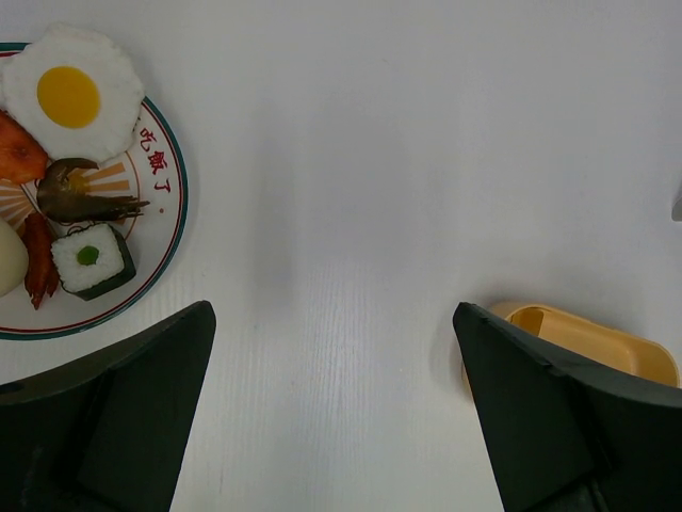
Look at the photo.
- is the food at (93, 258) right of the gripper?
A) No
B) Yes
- A
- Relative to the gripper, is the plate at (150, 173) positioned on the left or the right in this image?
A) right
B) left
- B
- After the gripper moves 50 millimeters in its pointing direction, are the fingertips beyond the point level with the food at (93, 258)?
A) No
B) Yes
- A
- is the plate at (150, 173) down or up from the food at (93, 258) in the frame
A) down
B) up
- B
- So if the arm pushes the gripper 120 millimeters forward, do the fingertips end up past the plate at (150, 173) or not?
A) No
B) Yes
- A
